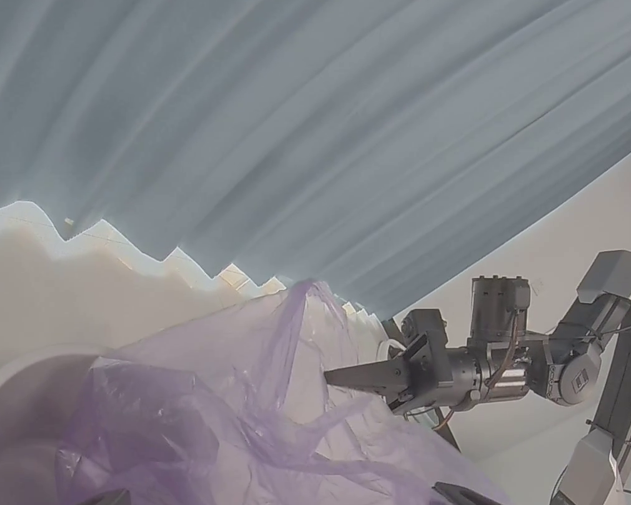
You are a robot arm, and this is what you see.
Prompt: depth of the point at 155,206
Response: Estimated at 0.626 metres.

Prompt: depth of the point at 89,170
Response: Estimated at 0.457 metres.

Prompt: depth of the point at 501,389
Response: Estimated at 0.258 metres.

